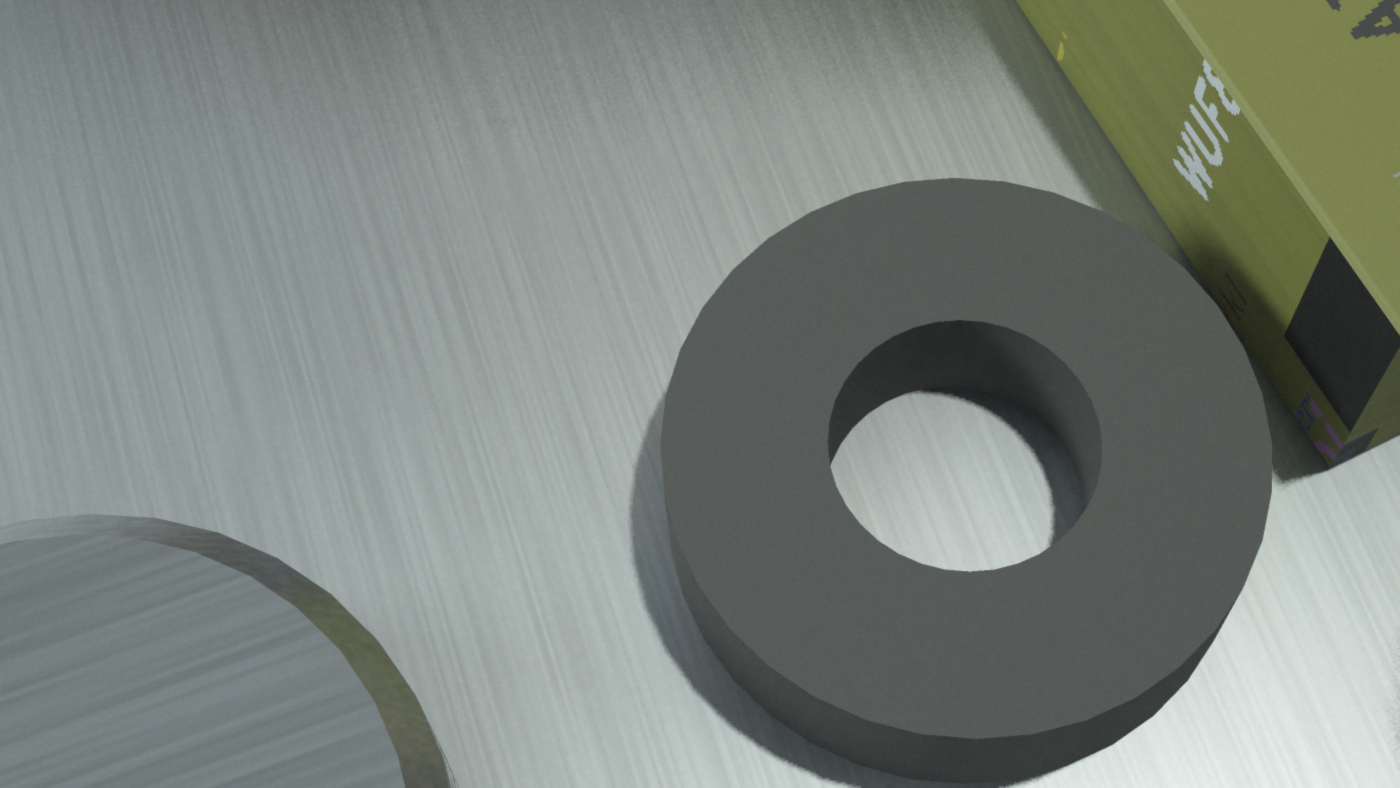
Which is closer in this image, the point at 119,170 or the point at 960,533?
the point at 960,533

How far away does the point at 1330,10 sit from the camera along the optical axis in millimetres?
266

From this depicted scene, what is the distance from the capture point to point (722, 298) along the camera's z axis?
27.3cm

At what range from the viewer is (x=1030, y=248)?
27.5 centimetres

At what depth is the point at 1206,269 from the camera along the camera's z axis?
290mm

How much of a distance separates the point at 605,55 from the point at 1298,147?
0.324 ft

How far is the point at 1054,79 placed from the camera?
0.307 m

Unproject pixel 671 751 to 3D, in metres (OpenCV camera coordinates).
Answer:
(-0.003, 0.043, 0.270)

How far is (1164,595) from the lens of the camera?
10.07 inches

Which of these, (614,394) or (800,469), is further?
(614,394)

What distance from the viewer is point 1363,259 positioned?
9.91 inches

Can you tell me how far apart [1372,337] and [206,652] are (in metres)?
0.133

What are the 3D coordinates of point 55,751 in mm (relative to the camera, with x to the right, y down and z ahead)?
(-67, 37, 236)

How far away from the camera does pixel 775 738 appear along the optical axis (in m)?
0.270

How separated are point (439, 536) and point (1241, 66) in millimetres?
112

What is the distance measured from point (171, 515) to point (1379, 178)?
0.496 feet

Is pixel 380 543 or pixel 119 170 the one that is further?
pixel 119 170

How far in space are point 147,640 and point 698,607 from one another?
64mm

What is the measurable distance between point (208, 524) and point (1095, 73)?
12.8 cm

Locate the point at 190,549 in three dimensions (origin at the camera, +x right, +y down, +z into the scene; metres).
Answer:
(-0.055, 0.017, 0.245)

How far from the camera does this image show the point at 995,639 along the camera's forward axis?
254 millimetres
